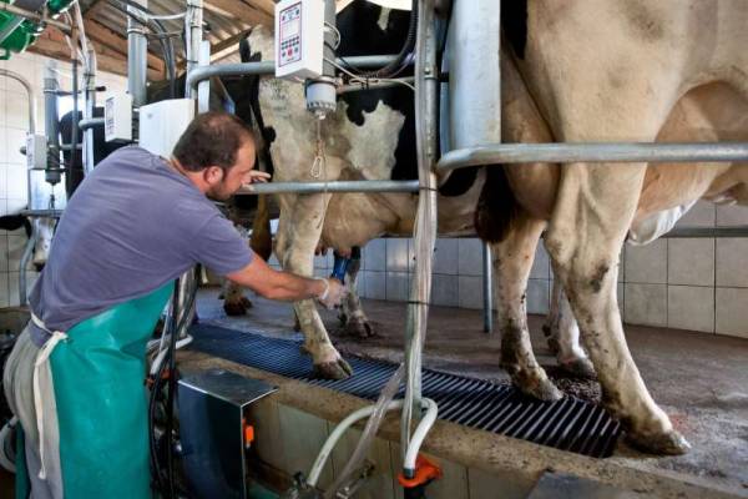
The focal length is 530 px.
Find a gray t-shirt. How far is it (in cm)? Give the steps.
Position in the image: (129, 240)
Endpoints: (29, 300), (206, 197)
Size in pixels = √((206 − 29)² + (300 − 197)²) = 205 px
Real size ≈ 58.4 cm
Depth = focal length × real size / size in pixels = 530 × 58.4 / 205 = 151.0 cm
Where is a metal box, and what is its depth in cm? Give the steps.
Position in the image: (163, 125)
Endpoints: (145, 149), (186, 99)
Size in pixels = √((186 − 145)² + (149 − 99)²) = 65 px
Real size ≈ 26.5 cm
Depth = focal length × real size / size in pixels = 530 × 26.5 / 65 = 216.1 cm
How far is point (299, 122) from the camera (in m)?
2.46
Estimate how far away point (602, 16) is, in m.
1.54
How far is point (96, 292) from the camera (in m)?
1.52
